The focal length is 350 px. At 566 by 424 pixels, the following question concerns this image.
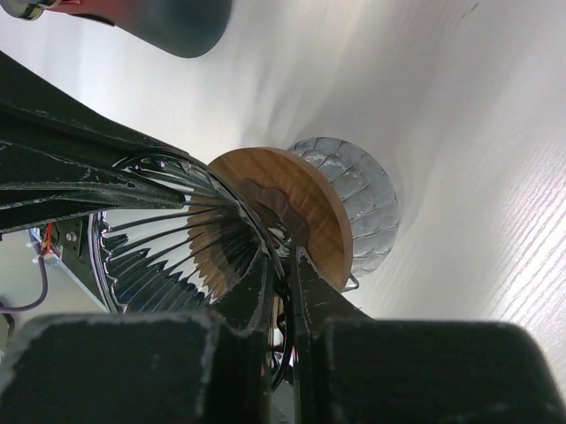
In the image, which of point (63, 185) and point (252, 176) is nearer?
point (63, 185)

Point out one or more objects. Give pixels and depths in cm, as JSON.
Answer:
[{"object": "wooden collar", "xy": [283, 199], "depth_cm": 16.8}]

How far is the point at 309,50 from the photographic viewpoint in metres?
0.26

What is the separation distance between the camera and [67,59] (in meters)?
0.41

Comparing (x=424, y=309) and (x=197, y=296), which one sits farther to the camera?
(x=424, y=309)

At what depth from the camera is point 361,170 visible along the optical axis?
23.8 cm

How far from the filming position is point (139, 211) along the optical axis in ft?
0.58

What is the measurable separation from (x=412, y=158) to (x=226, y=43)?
18.2 centimetres

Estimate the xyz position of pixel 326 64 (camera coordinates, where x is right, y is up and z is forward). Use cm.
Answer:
(2.9, 10.9, 25.0)

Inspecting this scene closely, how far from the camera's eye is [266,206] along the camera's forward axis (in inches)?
6.80

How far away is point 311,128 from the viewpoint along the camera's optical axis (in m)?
0.27

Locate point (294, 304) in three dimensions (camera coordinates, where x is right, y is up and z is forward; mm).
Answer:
(2, -22, 85)

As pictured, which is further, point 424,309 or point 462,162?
point 424,309

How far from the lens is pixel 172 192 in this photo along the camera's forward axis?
0.475 ft

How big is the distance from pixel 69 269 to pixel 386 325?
58.2cm

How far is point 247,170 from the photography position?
0.575 feet

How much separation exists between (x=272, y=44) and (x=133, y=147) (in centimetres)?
18.6

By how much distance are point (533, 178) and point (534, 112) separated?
0.04 metres
